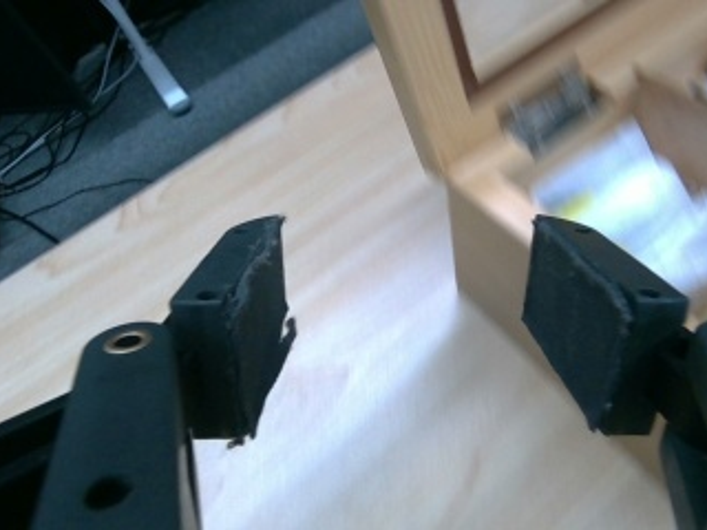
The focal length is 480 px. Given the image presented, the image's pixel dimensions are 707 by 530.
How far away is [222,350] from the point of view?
7.6 centimetres

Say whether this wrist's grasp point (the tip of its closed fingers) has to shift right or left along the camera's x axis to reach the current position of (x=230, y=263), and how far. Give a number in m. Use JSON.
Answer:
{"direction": "left", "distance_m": 0.037}

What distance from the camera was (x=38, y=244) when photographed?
4.273ft

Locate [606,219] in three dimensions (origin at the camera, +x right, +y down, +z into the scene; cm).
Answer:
(9.0, -1.6, 16.6)

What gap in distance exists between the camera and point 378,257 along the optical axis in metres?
0.237

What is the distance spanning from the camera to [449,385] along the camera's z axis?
0.194 meters

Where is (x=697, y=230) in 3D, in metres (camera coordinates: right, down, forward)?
(0.114, -0.011, 0.153)

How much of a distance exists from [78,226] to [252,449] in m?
1.322

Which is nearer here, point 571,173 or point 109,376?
point 109,376

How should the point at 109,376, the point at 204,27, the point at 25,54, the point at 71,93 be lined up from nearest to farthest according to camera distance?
the point at 109,376 < the point at 25,54 < the point at 71,93 < the point at 204,27

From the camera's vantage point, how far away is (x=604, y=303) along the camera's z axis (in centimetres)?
7.6

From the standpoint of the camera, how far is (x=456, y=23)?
0.458ft

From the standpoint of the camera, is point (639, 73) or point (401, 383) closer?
point (639, 73)

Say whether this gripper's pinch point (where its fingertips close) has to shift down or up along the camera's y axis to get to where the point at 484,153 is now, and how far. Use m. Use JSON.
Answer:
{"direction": "up", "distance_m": 0.040}

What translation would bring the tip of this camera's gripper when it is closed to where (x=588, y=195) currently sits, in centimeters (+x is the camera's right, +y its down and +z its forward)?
(7.1, -2.7, 6.0)

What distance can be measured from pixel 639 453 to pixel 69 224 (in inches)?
57.45

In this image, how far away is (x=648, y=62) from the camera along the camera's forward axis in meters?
0.166

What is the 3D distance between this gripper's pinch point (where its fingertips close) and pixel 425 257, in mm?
121

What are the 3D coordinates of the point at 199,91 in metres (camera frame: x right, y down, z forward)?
(-0.484, -0.550, 1.540)

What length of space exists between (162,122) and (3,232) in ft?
1.747

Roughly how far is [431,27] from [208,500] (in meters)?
0.189

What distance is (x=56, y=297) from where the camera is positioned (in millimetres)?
275

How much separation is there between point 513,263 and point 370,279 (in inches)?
3.52

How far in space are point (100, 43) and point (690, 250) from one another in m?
2.096

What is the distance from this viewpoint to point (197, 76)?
5.235 ft

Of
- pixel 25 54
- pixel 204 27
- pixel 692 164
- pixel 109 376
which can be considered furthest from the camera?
pixel 204 27

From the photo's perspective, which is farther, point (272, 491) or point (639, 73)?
point (272, 491)
